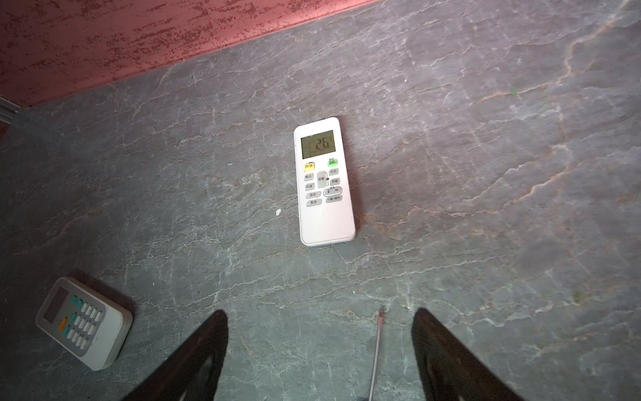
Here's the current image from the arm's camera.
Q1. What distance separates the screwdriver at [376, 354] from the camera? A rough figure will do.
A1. approx. 0.19 m

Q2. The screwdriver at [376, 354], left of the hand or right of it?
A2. right

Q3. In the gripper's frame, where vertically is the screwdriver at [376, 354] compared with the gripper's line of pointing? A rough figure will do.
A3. 0.11 m down

